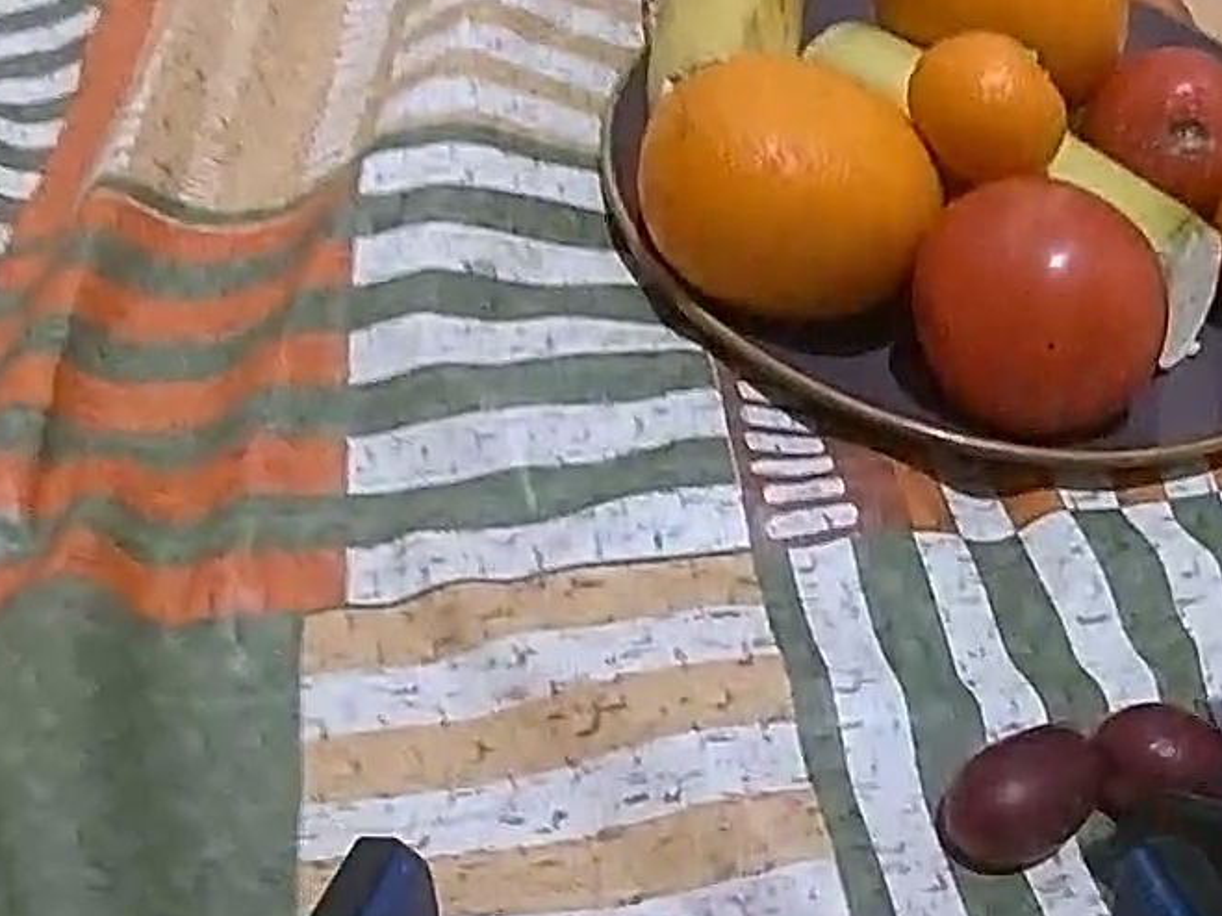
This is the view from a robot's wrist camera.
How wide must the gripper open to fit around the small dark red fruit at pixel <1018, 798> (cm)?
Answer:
2.0
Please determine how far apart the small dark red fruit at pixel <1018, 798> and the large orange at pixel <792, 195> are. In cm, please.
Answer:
11.7
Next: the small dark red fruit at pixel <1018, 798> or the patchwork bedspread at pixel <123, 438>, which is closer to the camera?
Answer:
small dark red fruit
